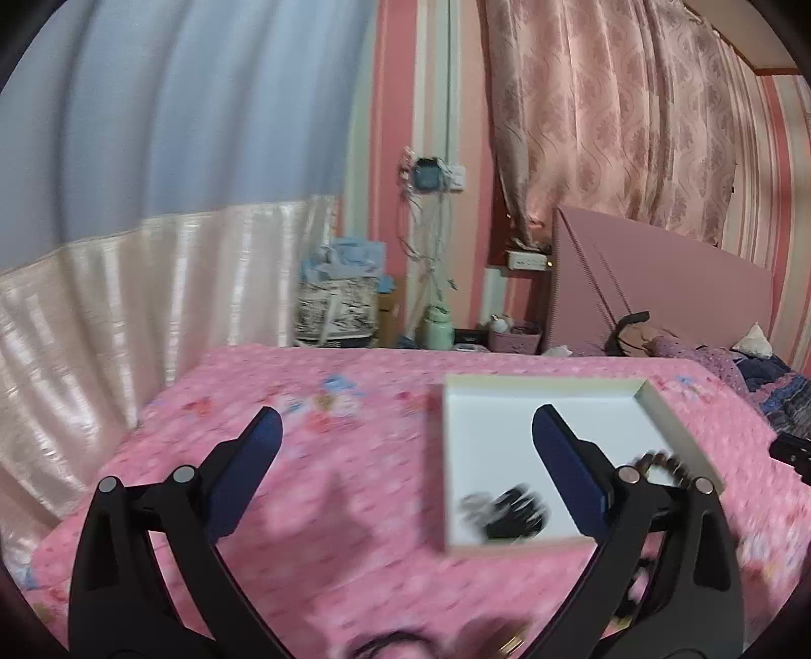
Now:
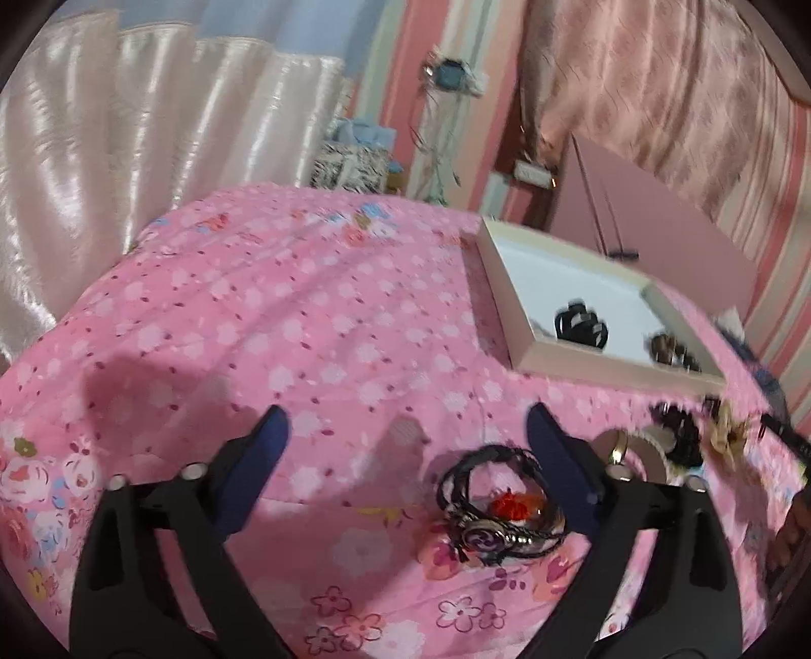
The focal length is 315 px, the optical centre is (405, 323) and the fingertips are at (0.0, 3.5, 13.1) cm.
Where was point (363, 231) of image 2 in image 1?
[327, 413]
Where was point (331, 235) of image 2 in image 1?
[292, 429]
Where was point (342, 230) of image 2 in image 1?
[303, 421]
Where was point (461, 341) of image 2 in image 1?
[398, 535]
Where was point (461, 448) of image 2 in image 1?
[373, 633]
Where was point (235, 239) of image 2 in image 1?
[215, 434]
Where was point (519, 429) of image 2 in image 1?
[435, 616]
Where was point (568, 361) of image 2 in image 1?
[501, 549]
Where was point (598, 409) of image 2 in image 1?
[533, 583]
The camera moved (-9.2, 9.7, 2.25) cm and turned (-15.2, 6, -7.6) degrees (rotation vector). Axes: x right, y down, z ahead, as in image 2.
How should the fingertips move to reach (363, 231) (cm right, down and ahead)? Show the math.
Same point in image 1: (327, 413)
Lens distortion: too large to triangulate
Depth by eye ~ 33.2 cm
Right of the camera ~ -4.5 cm
Down from the camera ~ -10.0 cm
Offset = (right, down, depth) - fingertips = (-4.5, -10.0, 33.2) - (0.0, 3.5, 13.1) = (-4.5, -13.5, 20.1) cm
If I closed now, would that point be between the fingertips? no
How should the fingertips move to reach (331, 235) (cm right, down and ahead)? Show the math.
Same point in image 1: (292, 429)
Lens distortion: too large to triangulate
Depth by eye ~ 30.1 cm
Right of the camera ~ -7.4 cm
Down from the camera ~ -8.7 cm
Offset = (right, down, depth) - fingertips = (-7.4, -8.7, 30.1) - (0.0, 3.5, 13.1) = (-7.4, -12.2, 17.0) cm
If I closed now, would that point be between the fingertips? no
